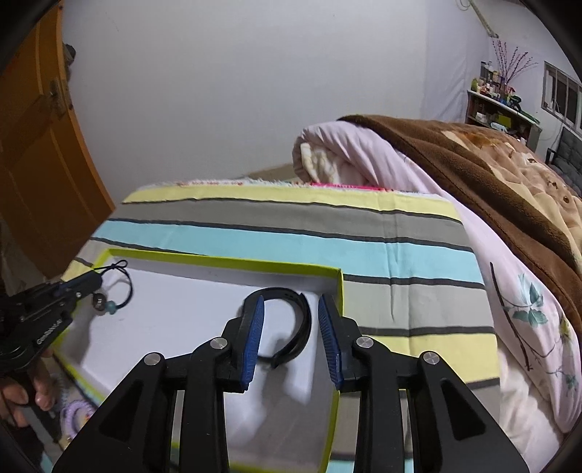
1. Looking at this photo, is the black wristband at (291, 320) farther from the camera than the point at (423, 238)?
no
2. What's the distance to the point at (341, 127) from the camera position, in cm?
It's about 49.1cm away.
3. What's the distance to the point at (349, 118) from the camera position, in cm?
Somewhere near 52.9cm.
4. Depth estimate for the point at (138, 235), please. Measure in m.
0.278m from the camera.
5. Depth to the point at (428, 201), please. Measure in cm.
Approximately 26.6cm.
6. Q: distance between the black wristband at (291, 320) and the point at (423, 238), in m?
0.172m or so.
